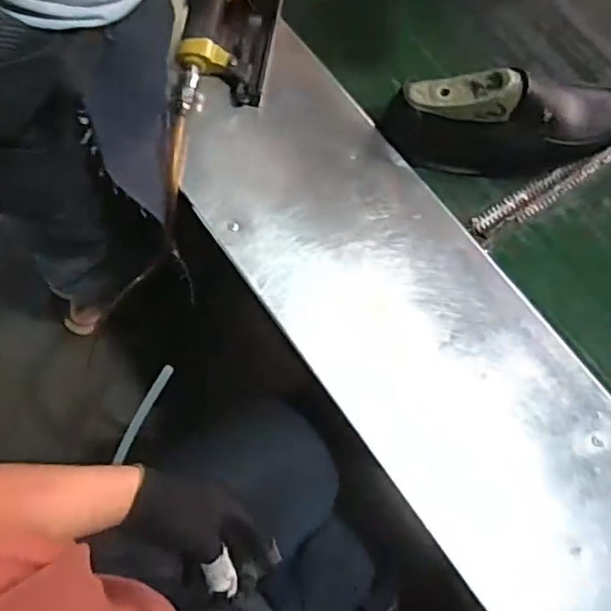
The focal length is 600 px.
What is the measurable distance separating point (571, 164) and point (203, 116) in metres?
0.428

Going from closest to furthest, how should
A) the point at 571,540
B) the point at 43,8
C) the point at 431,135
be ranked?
the point at 43,8 → the point at 571,540 → the point at 431,135

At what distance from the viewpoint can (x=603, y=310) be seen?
67.9 centimetres

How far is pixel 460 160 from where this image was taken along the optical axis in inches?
26.58

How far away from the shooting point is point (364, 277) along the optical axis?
2.012 feet

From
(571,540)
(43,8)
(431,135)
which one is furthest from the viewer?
(431,135)

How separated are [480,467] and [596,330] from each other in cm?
20.2

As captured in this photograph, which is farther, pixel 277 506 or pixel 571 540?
pixel 277 506

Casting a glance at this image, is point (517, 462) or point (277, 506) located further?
point (277, 506)

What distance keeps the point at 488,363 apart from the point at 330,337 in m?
0.154

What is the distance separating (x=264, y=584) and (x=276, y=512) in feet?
0.229

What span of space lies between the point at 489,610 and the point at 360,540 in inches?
6.58

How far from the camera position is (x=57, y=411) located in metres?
1.243

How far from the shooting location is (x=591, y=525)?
0.588 metres

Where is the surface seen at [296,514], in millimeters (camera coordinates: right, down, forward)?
(-11, 221, 661)

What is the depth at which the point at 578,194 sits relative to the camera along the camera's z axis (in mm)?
704

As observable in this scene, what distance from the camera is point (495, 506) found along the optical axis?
58.9 cm

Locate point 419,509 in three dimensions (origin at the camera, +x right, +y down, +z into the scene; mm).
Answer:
(101, 183, 573)

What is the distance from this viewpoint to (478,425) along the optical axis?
604mm

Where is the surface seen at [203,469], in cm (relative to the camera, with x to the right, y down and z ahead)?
(-11.6, 18.3, 68.5)

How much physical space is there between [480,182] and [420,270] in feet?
0.494

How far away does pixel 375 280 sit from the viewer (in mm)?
613
